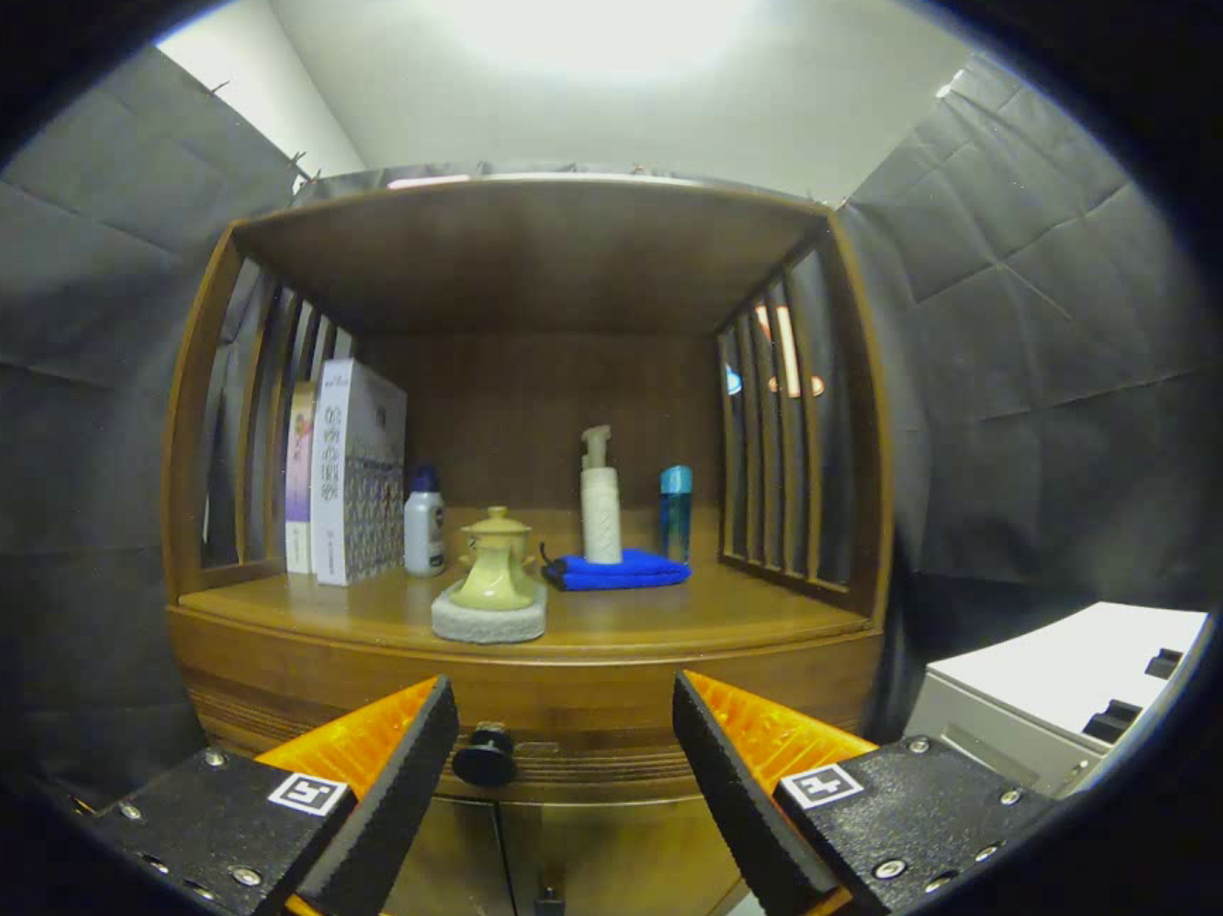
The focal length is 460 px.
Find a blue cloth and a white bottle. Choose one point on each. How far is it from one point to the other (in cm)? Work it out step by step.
Blue cloth: at (641, 570), depth ≈ 45.2 cm
White bottle: at (422, 503), depth ≈ 47.9 cm
Offset across the image ≈ 24.0 cm
Depth offset = 47.9 − 45.2 = 2.7 cm
Distance = √(offset across the image² + depth offset²) = √(24.0² + 2.7²) = 24.2 cm
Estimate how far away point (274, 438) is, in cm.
42.5
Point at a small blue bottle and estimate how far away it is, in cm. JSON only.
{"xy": [679, 482], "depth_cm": 52.1}
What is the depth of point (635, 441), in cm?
62.9
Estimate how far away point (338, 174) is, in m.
1.16
